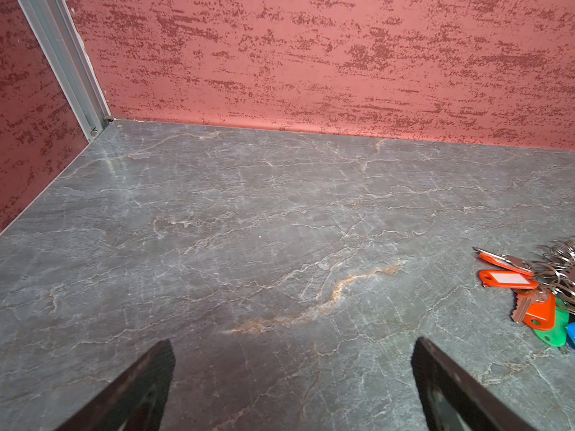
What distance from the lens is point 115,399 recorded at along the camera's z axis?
6.8 centimetres

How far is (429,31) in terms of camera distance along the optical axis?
343 mm

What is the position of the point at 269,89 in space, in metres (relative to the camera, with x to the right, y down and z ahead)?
(-0.029, -0.192, 0.395)

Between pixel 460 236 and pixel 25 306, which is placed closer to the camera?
pixel 25 306

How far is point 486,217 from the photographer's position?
0.303m

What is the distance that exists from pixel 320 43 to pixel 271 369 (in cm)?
38.7

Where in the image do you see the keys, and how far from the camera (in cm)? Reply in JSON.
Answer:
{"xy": [507, 279], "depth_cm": 23.2}

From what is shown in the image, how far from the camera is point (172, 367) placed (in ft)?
0.321

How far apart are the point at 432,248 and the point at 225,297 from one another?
217 millimetres

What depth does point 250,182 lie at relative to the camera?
30.7cm

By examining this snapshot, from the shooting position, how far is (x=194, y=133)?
374 millimetres

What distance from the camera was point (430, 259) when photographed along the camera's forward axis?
24.9cm

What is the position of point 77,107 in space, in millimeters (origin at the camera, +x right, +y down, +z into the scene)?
(-319, -154, 374)

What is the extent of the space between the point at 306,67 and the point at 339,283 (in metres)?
0.312

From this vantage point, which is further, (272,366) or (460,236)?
(460,236)

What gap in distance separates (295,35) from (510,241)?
0.372 metres

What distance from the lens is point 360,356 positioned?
0.181 meters

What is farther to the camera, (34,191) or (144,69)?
(144,69)
